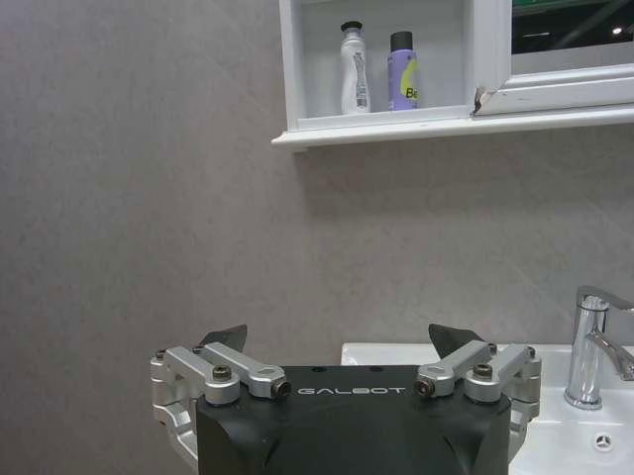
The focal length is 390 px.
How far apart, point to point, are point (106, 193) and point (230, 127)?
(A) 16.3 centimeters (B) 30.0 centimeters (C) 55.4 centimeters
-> B
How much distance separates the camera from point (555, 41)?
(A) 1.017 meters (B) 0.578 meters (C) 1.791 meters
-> B
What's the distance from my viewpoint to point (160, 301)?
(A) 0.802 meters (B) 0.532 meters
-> A
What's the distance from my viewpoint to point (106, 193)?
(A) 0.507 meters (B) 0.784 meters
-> B
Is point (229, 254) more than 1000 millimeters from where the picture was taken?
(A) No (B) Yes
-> A
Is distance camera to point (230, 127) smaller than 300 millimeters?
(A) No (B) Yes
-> A
